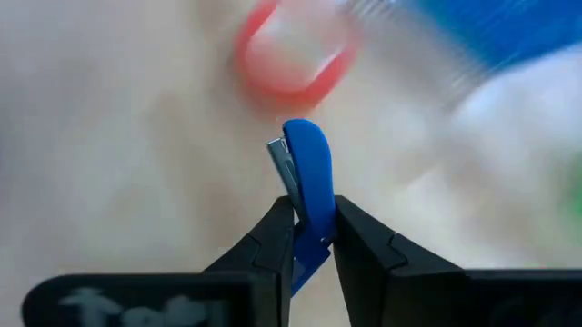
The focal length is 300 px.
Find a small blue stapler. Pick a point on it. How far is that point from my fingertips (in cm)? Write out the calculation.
Where the fingertips would meet: at (317, 212), depth ≈ 10.9 cm
Small blue stapler: at (305, 182), depth ≈ 9.4 cm
Forward = object depth - fingertip depth = 9.4 - 10.9 = -1.5 cm
Right of the fingertips ≈ -0.5 cm
Down from the fingertips ≈ -1.2 cm
Distance = √(forward² + right² + down²) = √((-1.5)² + (-0.5)² + (-1.2)²) = 2.0 cm
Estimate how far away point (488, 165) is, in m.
0.212
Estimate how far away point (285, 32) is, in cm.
17.7
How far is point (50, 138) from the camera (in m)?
0.142
